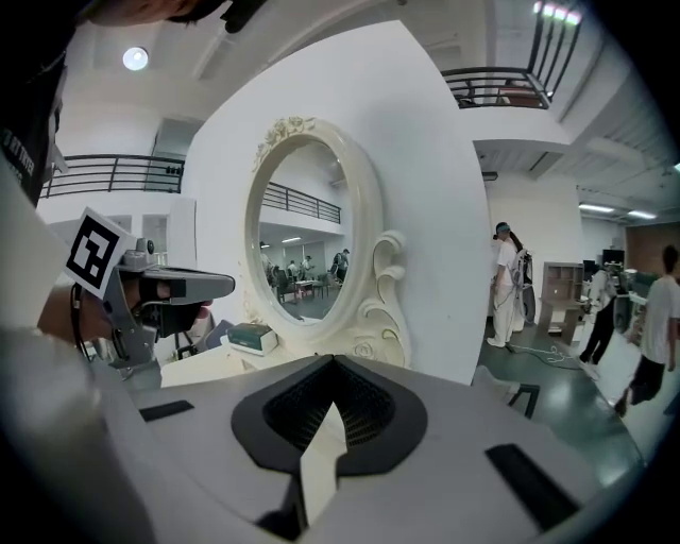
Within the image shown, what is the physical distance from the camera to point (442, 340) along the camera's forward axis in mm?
278

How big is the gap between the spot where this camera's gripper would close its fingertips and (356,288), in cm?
22.0

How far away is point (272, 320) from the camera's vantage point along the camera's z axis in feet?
1.71

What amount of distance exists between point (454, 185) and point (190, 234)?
195.6 centimetres

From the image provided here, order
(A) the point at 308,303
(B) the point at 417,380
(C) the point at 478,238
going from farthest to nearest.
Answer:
(A) the point at 308,303
(C) the point at 478,238
(B) the point at 417,380

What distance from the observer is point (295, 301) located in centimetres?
51.8

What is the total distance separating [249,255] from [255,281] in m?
0.10

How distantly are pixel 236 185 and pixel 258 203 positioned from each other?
26.1 centimetres

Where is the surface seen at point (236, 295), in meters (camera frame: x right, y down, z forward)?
(-0.519, 0.106, 0.738)

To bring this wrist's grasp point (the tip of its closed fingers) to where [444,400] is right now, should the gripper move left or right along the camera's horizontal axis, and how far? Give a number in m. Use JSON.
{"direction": "right", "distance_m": 0.053}

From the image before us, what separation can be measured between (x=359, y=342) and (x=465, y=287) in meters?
0.24

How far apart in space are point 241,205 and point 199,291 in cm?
55.1

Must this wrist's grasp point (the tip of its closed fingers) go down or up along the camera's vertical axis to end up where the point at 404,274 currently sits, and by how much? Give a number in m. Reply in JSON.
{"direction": "up", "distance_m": 0.054}

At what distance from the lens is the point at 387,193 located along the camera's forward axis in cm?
29.7

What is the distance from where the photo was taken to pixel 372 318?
0.32 m

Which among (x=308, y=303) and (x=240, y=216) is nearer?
(x=308, y=303)

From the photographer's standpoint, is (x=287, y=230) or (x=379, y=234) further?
(x=287, y=230)

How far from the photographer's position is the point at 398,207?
0.29 metres

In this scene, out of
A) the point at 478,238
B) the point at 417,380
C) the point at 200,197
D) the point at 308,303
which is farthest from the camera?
the point at 200,197

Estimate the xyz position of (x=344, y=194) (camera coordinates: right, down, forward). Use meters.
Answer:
(0.016, -0.187, 0.350)

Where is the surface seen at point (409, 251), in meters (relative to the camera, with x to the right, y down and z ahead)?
(0.138, -0.046, 0.292)

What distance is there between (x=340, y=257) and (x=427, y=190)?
237mm

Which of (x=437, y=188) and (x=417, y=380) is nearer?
(x=417, y=380)

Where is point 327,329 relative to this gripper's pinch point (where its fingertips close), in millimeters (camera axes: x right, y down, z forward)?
(-18, 80, 269)

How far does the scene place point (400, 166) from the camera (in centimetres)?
27.6

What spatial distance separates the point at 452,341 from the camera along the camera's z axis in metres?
0.27

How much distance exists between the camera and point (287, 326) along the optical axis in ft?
1.60
